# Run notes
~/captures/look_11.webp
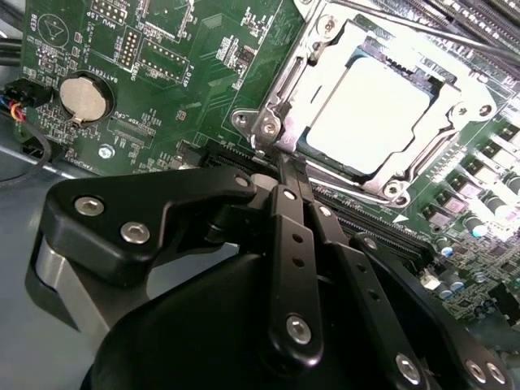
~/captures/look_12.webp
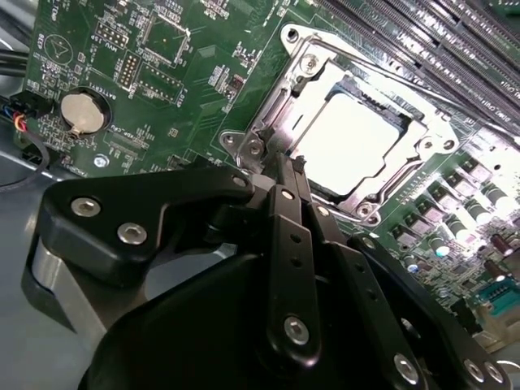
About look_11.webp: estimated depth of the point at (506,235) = 7.1 inches
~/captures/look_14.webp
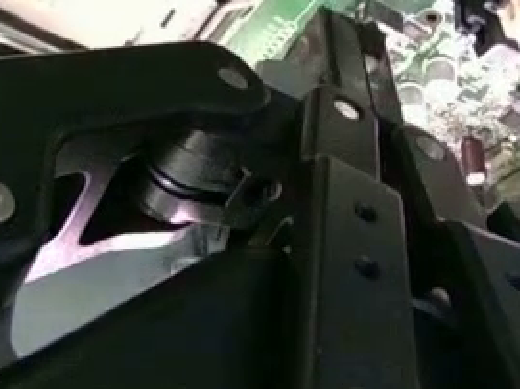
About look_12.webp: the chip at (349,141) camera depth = 5.9 inches
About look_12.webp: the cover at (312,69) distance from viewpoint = 5.4 inches
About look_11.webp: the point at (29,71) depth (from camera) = 5.5 inches
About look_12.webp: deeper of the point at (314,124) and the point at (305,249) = the point at (314,124)
